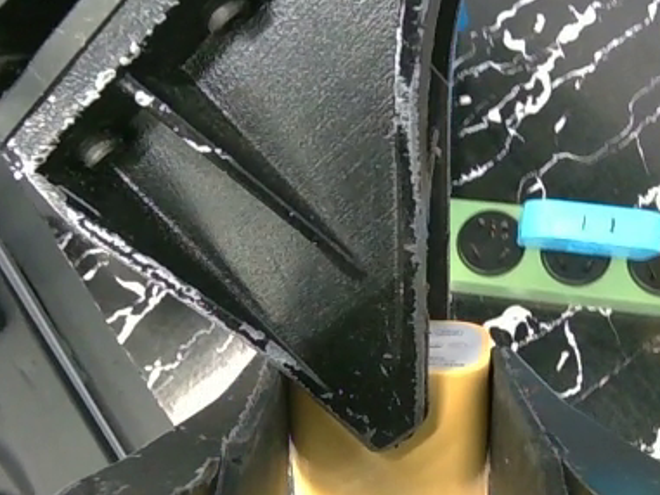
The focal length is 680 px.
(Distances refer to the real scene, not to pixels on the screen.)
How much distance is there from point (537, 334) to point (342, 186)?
0.29 m

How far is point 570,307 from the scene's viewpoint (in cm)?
36.6

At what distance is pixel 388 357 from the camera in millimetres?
112

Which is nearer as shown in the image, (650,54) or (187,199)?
(187,199)

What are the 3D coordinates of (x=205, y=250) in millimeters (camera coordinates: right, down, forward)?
(-20, 1, 112)

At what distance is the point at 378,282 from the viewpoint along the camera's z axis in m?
0.11

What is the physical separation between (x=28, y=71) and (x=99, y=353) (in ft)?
1.20

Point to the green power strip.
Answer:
[569,258]

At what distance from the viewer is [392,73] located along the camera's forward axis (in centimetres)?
9.4

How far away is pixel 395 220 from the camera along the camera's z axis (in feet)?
0.34

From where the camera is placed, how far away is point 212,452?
8.9cm

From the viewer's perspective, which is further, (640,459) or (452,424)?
(452,424)

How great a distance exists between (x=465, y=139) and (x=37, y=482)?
32.6 centimetres

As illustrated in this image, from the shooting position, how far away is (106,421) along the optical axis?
1.382 feet

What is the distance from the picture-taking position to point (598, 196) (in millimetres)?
379

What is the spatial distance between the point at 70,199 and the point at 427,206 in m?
0.05

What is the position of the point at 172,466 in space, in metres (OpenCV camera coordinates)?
(-0.019, 0.027, 0.085)

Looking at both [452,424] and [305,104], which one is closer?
[305,104]

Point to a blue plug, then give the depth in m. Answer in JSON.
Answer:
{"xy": [589, 227], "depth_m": 0.290}
